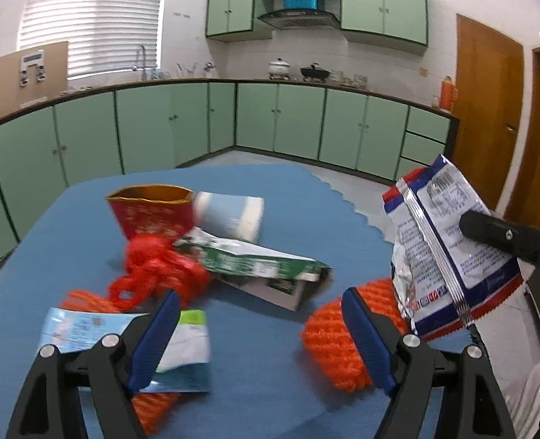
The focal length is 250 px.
Query: Checking: how far is the green carton at (260, 265) from my camera right now in cm?
Result: Approximately 19.5 cm
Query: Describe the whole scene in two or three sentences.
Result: Several crumpled or box-like items, in colours such as orange, red, white and green, are scattered over a blue surface in a kitchen. Dark gripper fingers reach in from the bottom and right edges, and a white wrapper with dark blue and red edges is by the one on the right. Green cabinets, a dark-edged counter and a window with blinds are in the background.
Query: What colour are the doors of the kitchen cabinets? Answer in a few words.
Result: Pale green
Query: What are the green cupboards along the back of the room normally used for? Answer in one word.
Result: Storage
Query: For the point at (152, 215) and the point at (232, 215), whose distance to the camera is larger?
Result: The point at (232, 215)
